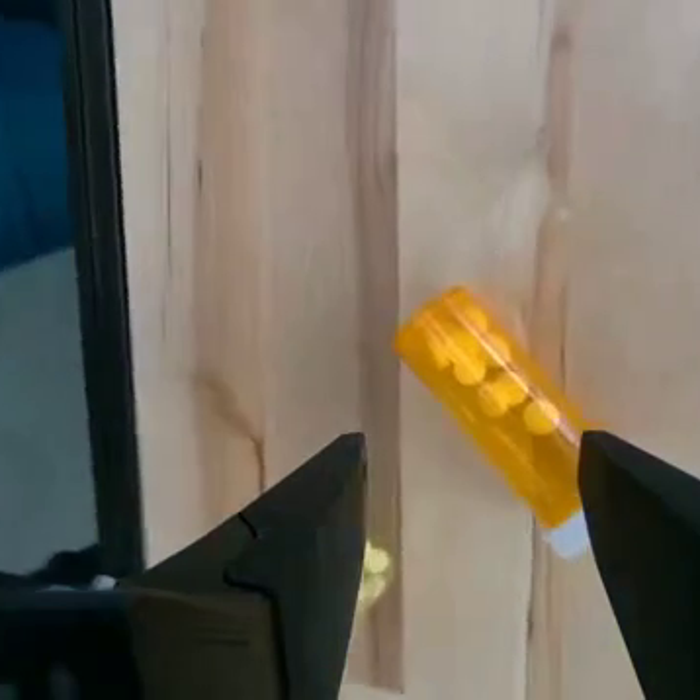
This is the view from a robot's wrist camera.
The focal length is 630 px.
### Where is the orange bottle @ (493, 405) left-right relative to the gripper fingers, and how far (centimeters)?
Right by 0.5 cm.

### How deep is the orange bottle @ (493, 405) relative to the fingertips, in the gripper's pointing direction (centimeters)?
3.5 cm.

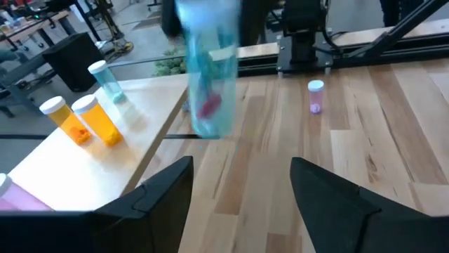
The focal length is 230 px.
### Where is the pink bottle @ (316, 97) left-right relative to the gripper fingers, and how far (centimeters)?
Right by 15.4 cm.

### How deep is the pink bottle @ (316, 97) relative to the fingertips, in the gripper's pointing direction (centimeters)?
31.4 cm.

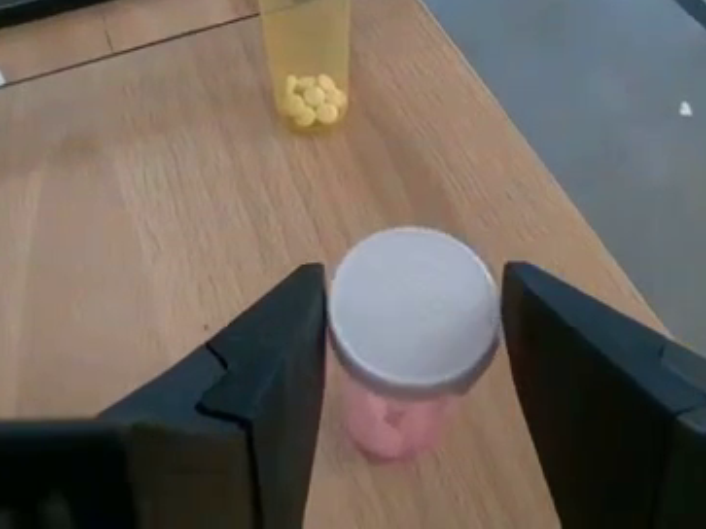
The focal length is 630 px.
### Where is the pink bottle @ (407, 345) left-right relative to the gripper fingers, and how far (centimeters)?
Left by 0.4 cm.

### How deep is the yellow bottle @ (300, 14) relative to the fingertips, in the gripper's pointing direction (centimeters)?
6.8 cm.

